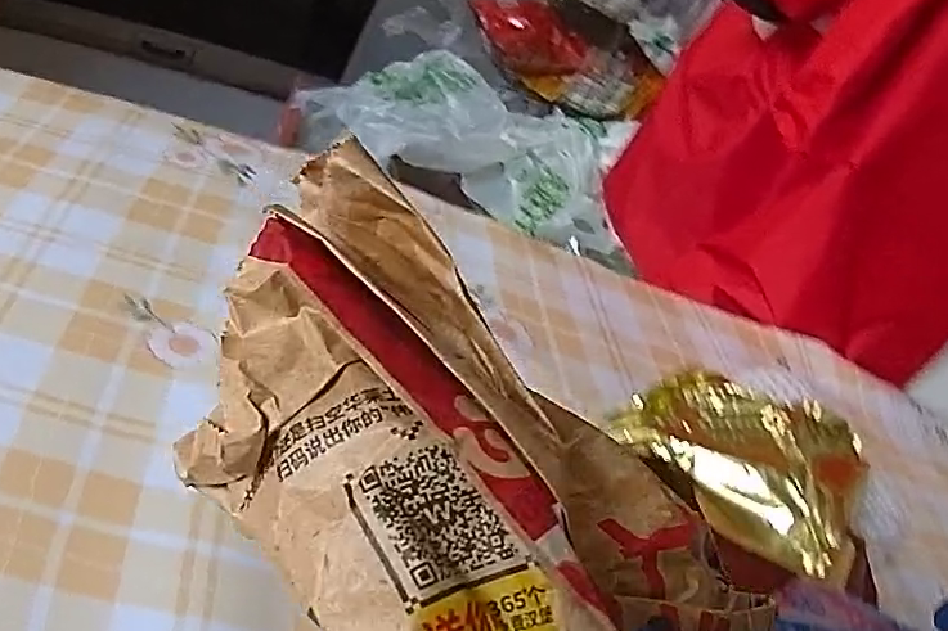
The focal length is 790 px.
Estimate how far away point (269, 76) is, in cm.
166.4
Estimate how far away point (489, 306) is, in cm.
43.4
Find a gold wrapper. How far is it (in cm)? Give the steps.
Position in the image: (772, 473)
Endpoints: (635, 400), (848, 512)
Span in the image = sqrt((848 - 635)**2 + (512 - 400)**2) = 241 px
Real span ~ 11.3 cm
Depth = focal length * real span / span in the image = 790 * 11.3 / 241 = 37.0 cm
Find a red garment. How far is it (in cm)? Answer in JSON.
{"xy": [858, 177], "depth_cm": 51.6}
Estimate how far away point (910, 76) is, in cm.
47.3
